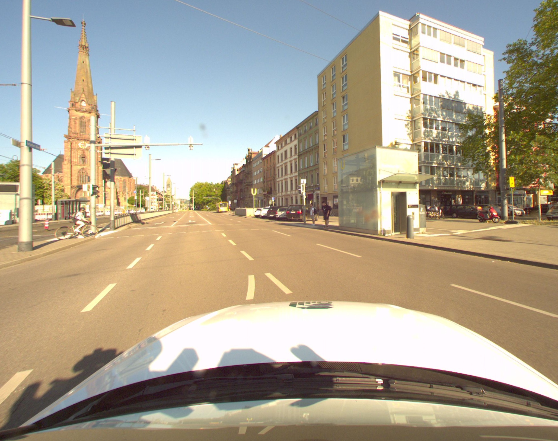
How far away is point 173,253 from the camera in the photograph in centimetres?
911

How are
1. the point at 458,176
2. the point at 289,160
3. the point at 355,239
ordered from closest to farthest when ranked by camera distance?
the point at 355,239 → the point at 458,176 → the point at 289,160

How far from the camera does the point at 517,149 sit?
60.5 feet

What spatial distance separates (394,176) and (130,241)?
12.4 meters

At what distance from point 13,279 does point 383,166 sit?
1276 cm

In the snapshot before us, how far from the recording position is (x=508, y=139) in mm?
19651

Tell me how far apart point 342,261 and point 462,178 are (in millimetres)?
31238

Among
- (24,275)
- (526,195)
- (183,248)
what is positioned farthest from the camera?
(526,195)

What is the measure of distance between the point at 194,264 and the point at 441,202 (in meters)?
32.3

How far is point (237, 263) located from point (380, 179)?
8273 millimetres

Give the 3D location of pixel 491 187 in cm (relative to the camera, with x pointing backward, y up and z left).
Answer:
(-3316, 445, -2942)

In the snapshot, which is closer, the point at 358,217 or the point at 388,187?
the point at 388,187

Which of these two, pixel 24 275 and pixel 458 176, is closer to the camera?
pixel 24 275

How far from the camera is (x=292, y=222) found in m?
24.9

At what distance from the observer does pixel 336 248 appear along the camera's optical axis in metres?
9.23

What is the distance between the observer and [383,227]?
40.1ft

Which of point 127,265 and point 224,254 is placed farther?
point 224,254

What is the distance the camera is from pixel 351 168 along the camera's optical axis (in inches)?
543

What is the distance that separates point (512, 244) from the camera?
340 inches

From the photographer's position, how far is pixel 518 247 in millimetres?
7895

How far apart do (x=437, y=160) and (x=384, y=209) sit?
21.6 m

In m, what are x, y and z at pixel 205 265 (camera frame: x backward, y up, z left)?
(-7.19, -1.13, 1.86)

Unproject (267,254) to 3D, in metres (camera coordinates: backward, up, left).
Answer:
(-8.28, -1.02, 0.31)
